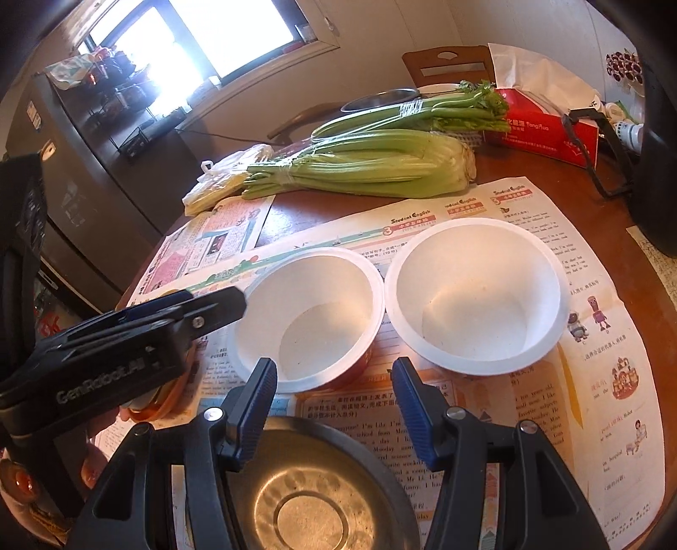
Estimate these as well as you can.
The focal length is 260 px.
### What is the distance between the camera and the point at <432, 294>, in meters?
0.183 m.

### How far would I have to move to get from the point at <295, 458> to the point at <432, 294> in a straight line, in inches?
I get 5.8 in.

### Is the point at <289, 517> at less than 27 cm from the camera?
Yes

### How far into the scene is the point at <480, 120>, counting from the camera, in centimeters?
About 20.8 cm.

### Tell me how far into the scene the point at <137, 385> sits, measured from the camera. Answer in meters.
Approximately 0.063 m.

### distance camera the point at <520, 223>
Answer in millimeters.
It's about 194 mm away.

